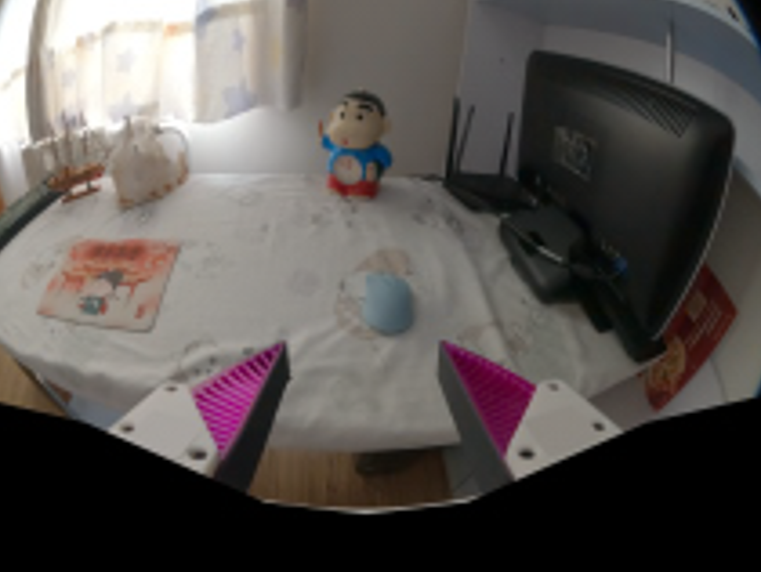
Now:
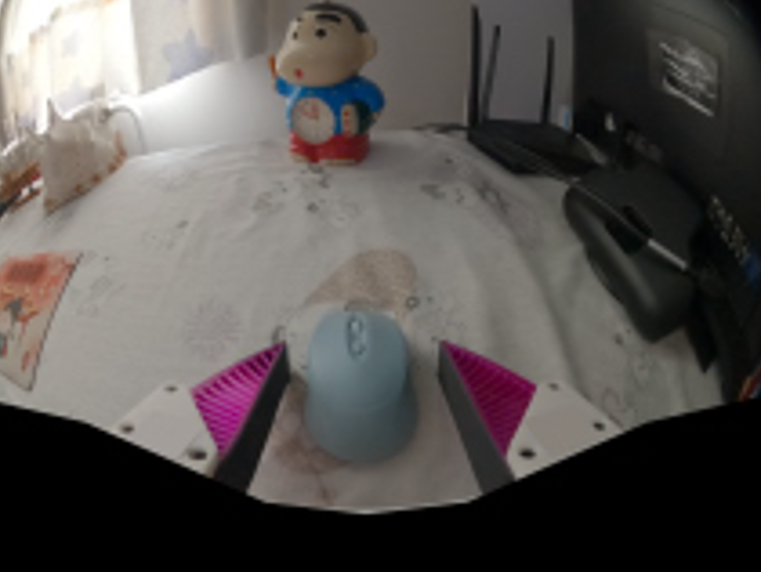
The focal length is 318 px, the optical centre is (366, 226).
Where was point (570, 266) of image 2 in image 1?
[497, 263]
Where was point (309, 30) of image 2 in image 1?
[353, 114]
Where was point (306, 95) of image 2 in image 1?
[344, 154]
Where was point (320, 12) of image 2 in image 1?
[360, 102]
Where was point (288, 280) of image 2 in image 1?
[343, 260]
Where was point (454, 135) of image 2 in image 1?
[434, 183]
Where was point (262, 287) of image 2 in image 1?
[329, 263]
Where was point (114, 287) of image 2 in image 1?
[225, 261]
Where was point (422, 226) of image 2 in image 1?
[412, 238]
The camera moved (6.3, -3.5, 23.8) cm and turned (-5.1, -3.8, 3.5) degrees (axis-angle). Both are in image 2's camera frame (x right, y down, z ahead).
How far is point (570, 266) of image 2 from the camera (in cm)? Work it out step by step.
In image 1: (497, 263)
Lens distortion: too large to triangulate
Depth ~ 26.4 cm
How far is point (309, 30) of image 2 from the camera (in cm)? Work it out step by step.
In image 1: (353, 114)
Lens distortion: too large to triangulate
Depth ~ 30.7 cm
